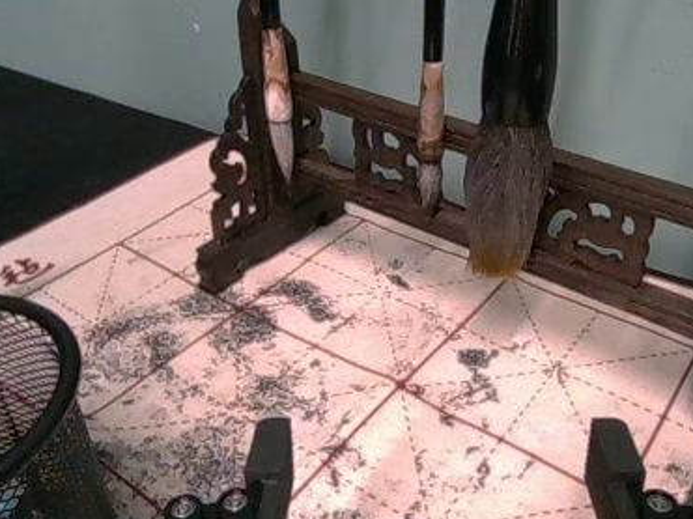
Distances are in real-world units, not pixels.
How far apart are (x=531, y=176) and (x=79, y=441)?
17.1 cm

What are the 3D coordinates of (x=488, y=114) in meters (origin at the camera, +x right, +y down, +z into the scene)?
(0.051, -0.052, 0.261)

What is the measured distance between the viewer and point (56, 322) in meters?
0.23

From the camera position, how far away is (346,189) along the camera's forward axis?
1.198 ft

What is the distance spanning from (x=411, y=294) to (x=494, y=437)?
0.10 metres

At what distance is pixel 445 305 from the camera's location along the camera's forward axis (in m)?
0.38

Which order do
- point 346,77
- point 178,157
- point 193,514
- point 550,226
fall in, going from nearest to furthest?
point 193,514 → point 550,226 → point 346,77 → point 178,157

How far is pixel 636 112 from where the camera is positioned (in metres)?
0.37

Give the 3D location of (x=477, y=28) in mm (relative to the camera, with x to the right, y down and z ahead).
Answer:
(73, -129, 399)

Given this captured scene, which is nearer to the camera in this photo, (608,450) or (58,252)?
(608,450)

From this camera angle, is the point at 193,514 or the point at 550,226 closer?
the point at 193,514

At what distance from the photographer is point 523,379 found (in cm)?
33.1

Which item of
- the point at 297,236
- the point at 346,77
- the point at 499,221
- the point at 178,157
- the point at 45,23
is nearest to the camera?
the point at 499,221

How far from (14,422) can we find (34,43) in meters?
0.50

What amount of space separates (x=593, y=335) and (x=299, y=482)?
156mm

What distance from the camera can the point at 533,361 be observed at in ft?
1.11

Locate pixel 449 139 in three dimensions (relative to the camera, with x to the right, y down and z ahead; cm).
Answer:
(4.3, -5.0, 29.9)

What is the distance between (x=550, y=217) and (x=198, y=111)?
0.36m

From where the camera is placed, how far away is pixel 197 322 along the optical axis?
0.38 meters

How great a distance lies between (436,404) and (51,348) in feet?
0.53

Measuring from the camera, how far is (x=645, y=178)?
0.863ft

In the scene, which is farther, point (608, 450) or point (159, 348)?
point (159, 348)

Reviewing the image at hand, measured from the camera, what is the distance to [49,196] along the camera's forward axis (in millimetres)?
487
